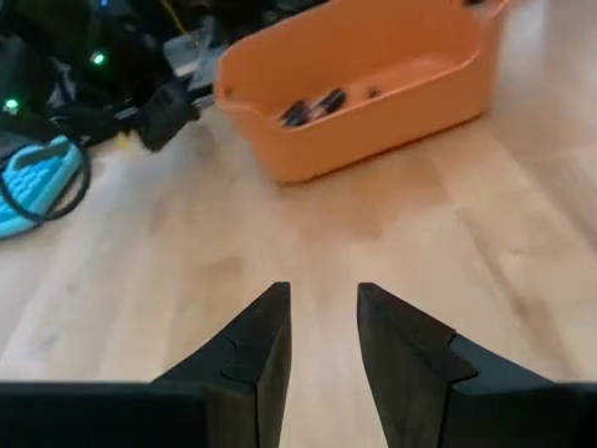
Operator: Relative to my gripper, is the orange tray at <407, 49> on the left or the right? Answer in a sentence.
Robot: For the orange tray at <407, 49>, it's right.
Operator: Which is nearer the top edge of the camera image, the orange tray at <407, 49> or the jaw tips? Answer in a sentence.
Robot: The orange tray at <407, 49> is closer to the top edge than the jaw tips.
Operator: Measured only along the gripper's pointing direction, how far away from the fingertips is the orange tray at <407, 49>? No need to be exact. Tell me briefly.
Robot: Something like 0.31 meters.
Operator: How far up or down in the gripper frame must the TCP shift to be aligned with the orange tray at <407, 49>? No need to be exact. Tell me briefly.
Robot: A correction of 0.08 meters up.
